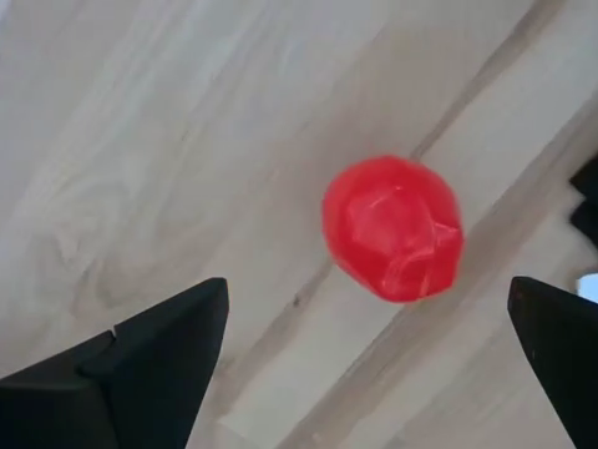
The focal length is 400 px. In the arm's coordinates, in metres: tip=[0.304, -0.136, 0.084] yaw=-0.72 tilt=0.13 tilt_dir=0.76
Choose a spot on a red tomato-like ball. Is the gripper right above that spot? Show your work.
Red tomato-like ball: at (395, 237)
Spot straight below the gripper: (361, 252)
Error right in the picture ≈ 0.013 m
Error up in the picture ≈ 0.006 m
Picture right, in the arm's axes = (cos(yaw), sin(yaw)) = (cos(-0.72), sin(-0.72)) = (0.752, -0.659)
Picture up, in the arm's axes = (-sin(yaw), cos(yaw)) = (0.659, 0.752)
Move = error right * picture right + error up * picture up = 0.013 * (0.752, -0.659) + 0.006 * (0.659, 0.752) = (0.014, -0.004) m
New position = tip + move = (0.304, -0.136) + (0.014, -0.004) = (0.318, -0.140) m
Distance to move = sqrt(0.014^2 + (-0.004)^2) = 0.015 m
Lined up (within 0.02 m)? 0.015 < 0.02, so yes
